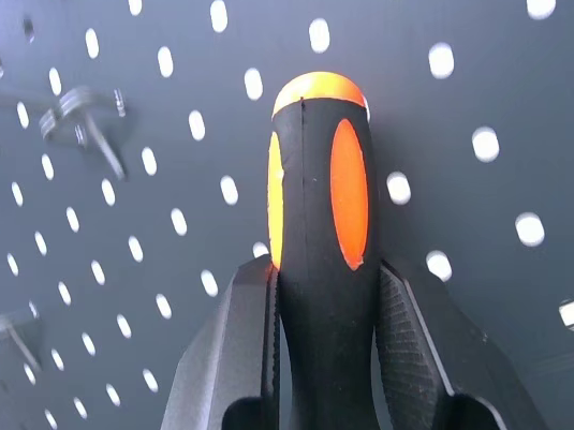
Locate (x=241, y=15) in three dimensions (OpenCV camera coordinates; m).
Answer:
(-0.013, -0.060, 0.127)

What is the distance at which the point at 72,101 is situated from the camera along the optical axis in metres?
0.15

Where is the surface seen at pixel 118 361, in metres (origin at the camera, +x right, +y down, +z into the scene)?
(-0.066, 0.058, 0.164)

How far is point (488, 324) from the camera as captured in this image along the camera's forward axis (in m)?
0.12

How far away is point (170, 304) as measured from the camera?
5.93 inches

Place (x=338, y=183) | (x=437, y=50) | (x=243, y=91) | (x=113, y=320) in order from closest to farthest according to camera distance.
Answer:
(x=338, y=183), (x=437, y=50), (x=243, y=91), (x=113, y=320)

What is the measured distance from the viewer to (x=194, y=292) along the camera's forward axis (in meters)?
0.15

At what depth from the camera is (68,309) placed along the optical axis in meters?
0.17

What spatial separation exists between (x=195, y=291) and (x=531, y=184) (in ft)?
0.35

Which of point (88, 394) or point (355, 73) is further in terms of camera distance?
point (88, 394)

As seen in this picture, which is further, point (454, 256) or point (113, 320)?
point (113, 320)

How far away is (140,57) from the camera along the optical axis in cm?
14.3

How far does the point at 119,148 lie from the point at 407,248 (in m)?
0.10

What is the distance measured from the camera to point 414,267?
81 mm

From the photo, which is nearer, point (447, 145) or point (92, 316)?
point (447, 145)

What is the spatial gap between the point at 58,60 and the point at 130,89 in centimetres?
3.6

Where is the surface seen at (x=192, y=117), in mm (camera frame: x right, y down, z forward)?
(-30, -32, 138)

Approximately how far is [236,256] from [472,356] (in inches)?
3.45

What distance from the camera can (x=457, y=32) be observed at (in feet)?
0.35

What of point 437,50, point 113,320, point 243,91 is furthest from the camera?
point 113,320

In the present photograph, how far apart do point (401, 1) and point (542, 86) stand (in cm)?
4.2

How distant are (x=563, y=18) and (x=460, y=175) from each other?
0.04 m

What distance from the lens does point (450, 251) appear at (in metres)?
0.12
